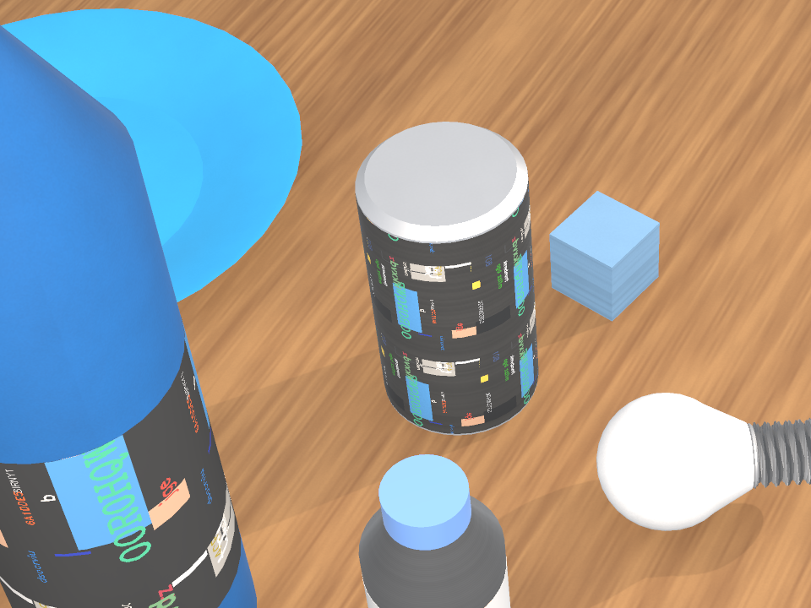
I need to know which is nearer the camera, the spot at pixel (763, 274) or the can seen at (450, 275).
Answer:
can seen at (450, 275)
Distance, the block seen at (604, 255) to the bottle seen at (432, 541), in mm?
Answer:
212
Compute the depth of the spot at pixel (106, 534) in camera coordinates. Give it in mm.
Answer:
569
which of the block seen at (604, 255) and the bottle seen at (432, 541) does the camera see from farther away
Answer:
block
